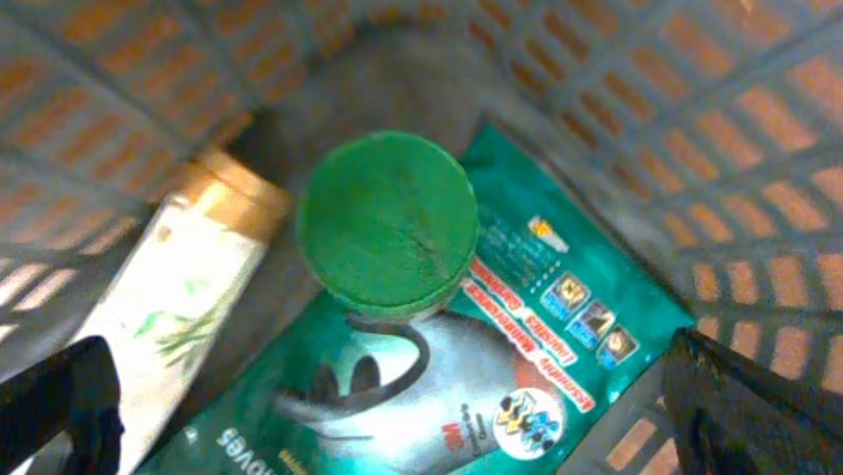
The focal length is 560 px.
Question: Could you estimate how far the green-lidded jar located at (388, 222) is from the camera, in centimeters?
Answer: 20 centimeters

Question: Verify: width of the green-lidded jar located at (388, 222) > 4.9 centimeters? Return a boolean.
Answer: True

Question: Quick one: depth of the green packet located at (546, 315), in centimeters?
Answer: 26 centimeters

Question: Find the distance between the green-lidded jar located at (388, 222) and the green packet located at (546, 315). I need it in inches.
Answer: 4 inches

